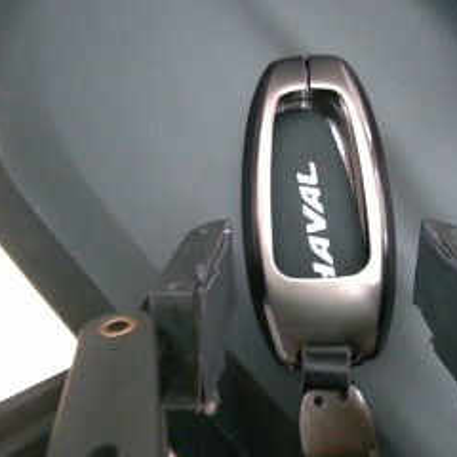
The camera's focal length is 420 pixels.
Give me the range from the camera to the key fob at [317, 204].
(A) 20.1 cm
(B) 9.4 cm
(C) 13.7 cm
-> (B) 9.4 cm
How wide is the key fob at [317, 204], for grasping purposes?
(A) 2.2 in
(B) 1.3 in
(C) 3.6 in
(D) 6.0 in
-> (B) 1.3 in
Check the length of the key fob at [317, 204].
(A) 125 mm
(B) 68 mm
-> (B) 68 mm
